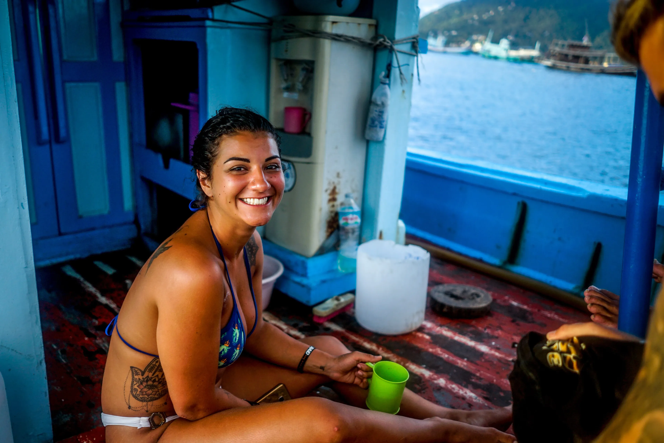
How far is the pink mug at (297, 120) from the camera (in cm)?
325.8
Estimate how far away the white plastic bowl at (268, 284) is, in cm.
329.6
